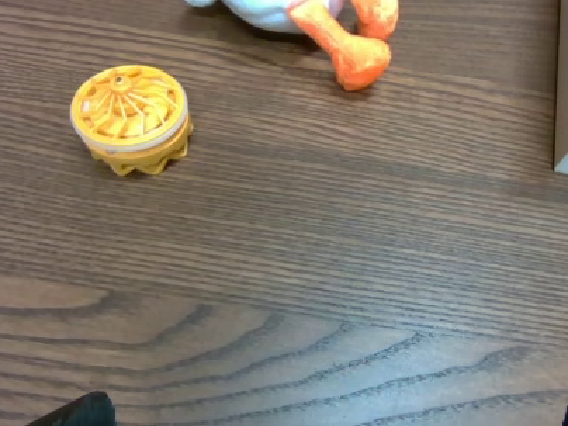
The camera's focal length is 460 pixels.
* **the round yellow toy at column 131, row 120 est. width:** 5.0 cm.
